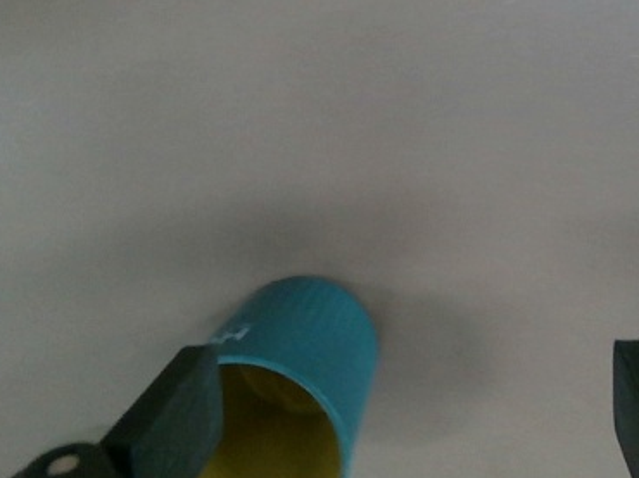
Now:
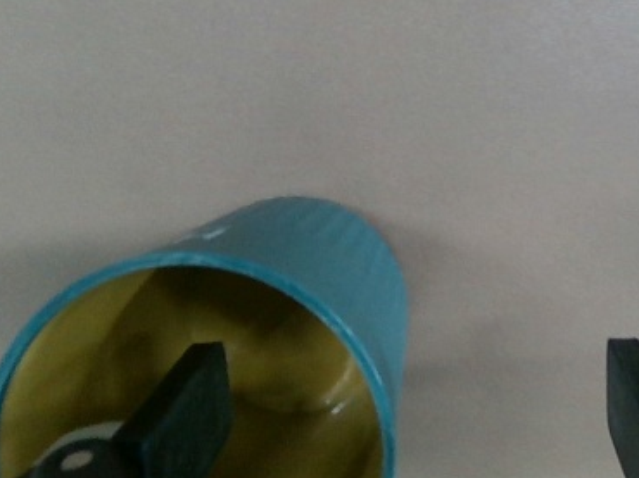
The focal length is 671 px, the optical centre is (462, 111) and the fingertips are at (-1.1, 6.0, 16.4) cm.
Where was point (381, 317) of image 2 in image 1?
[353, 375]
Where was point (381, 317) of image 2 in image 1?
[353, 375]
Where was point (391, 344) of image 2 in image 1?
[355, 397]
